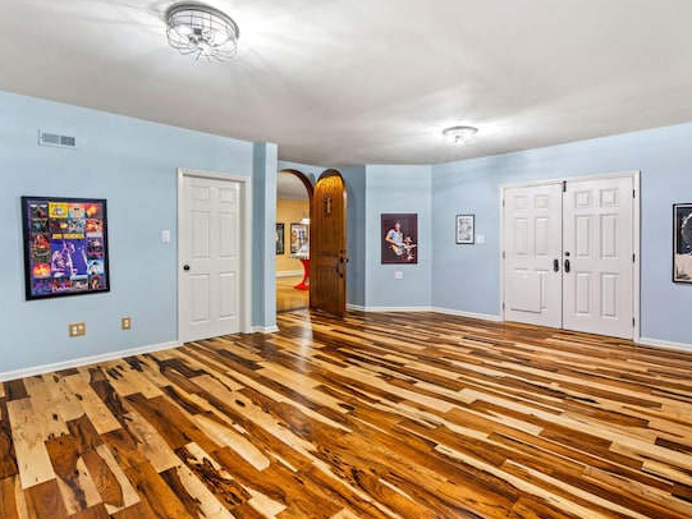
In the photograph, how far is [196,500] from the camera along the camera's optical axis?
1947mm

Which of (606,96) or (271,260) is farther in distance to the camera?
(271,260)

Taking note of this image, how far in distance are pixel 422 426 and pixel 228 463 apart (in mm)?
1284

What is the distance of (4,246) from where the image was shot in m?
3.58

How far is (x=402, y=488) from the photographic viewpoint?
2.00 metres

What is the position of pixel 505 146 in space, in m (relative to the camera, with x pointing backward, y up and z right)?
(-5.26, 1.60, 2.27)

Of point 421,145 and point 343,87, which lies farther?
point 421,145

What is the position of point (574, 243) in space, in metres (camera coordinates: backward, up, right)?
(-5.14, 0.22, 3.19)

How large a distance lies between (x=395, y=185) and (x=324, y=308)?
253 centimetres

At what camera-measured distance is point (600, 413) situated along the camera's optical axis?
9.12ft

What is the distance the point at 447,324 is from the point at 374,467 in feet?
12.5

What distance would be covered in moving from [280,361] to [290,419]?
1372mm

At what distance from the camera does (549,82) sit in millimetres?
3111

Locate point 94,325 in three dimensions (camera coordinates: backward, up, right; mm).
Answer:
(-4109, -689, -2630)

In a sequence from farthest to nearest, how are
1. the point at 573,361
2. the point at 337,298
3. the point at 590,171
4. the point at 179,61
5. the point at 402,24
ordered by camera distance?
the point at 337,298
the point at 590,171
the point at 573,361
the point at 179,61
the point at 402,24

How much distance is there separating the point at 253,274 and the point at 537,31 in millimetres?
4282

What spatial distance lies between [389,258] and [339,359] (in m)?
2.98

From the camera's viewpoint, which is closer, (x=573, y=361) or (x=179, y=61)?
(x=179, y=61)

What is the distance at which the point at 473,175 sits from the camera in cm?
614

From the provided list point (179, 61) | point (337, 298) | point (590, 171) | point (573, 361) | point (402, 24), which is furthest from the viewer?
point (337, 298)

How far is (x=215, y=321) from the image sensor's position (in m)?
5.13

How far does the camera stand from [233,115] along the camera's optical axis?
13.5 ft

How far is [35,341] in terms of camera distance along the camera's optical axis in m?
3.76
